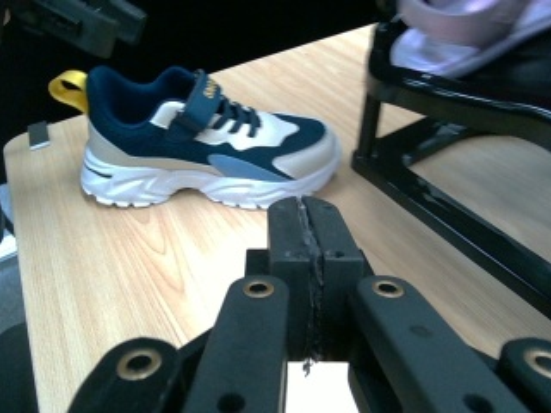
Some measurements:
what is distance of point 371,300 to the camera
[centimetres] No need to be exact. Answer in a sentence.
Along the camera's viewing axis, point 371,300 is 7 centimetres out.
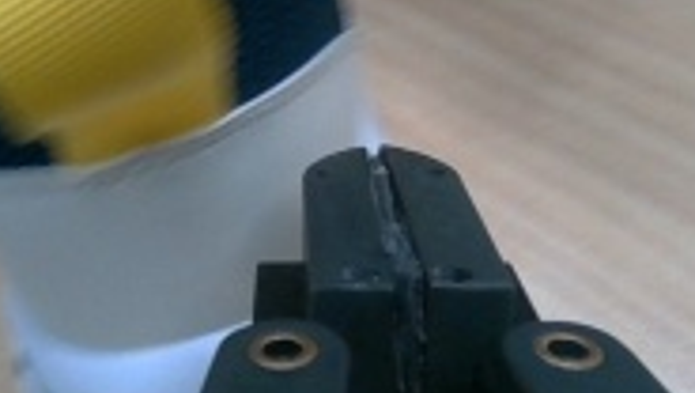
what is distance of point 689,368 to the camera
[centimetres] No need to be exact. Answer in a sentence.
Along the camera's viewing axis, point 689,368 is 15 centimetres out.
